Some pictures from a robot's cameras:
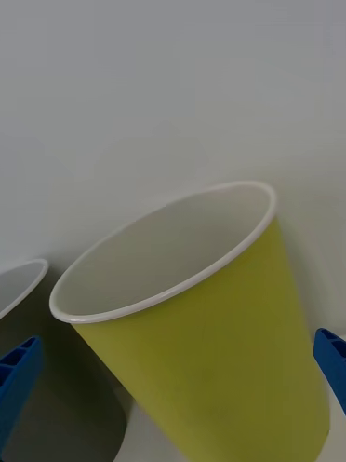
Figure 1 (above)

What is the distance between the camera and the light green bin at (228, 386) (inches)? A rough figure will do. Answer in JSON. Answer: {"estimate_in": 10}
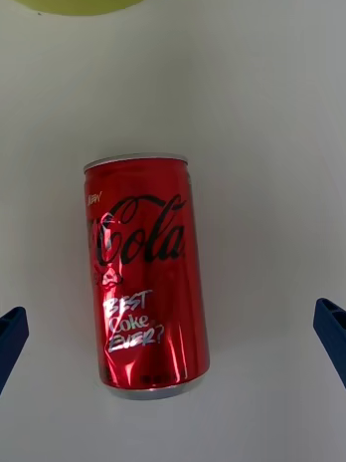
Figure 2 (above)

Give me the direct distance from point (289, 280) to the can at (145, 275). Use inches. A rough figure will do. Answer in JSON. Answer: {"estimate_in": 4}
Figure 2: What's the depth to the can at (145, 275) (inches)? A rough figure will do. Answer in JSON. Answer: {"estimate_in": 7}
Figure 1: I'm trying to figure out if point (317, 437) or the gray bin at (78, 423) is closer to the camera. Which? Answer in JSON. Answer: {"estimate": "point (317, 437)"}
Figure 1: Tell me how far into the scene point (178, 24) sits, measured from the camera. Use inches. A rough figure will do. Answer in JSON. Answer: {"estimate_in": 13}
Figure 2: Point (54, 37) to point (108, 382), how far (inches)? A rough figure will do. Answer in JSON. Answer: {"estimate_in": 8}
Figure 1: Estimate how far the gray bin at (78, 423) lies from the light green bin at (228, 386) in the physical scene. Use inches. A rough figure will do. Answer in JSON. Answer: {"estimate_in": 8}
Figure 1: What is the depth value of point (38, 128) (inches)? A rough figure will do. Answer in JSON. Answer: {"estimate_in": 15}
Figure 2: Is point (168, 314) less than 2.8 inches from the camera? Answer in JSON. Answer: {"estimate": false}
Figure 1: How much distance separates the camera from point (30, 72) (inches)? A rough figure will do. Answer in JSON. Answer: {"estimate_in": 15}
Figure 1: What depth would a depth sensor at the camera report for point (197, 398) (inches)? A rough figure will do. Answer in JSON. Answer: {"estimate_in": 10}
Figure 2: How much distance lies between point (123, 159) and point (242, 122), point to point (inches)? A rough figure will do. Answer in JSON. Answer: {"estimate_in": 3}
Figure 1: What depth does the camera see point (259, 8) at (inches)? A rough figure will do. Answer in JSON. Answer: {"estimate_in": 12}
